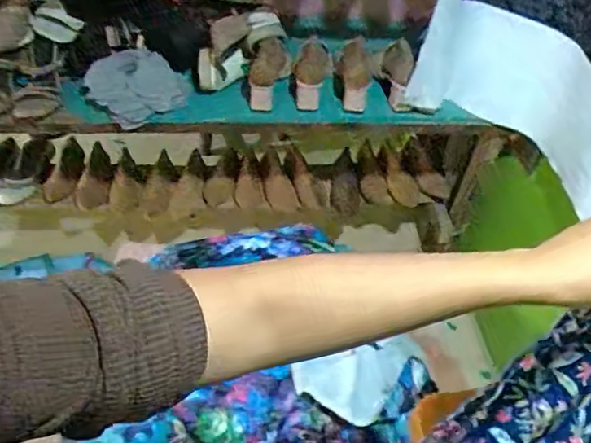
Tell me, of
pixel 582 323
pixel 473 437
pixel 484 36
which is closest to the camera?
pixel 582 323

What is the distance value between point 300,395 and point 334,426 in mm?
72

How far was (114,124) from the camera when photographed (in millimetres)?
1248

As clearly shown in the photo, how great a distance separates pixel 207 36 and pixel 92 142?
1.674 feet

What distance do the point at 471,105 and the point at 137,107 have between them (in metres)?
0.731

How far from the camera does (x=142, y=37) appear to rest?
1.298m

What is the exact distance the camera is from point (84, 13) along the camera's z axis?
132.1 centimetres

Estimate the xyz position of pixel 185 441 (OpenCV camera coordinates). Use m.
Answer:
(-0.153, 0.304, 0.834)

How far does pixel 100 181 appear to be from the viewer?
1598 mm

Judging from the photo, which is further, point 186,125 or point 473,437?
point 186,125

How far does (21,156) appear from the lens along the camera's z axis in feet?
5.211

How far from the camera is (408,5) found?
4.734ft

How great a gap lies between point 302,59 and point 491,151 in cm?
52.8

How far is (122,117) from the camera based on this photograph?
4.075 ft

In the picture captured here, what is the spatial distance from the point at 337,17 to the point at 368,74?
174mm

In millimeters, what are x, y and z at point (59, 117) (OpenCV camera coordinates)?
(-483, -213, 1235)

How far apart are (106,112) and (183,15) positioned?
0.318 m

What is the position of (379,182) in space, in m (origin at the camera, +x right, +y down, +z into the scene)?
(0.220, -0.103, 1.574)

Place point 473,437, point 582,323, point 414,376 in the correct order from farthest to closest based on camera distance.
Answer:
1. point 414,376
2. point 473,437
3. point 582,323

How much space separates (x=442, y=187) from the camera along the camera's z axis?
168.1cm

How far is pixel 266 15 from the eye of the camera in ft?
4.306

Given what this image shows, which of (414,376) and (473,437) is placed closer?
(473,437)
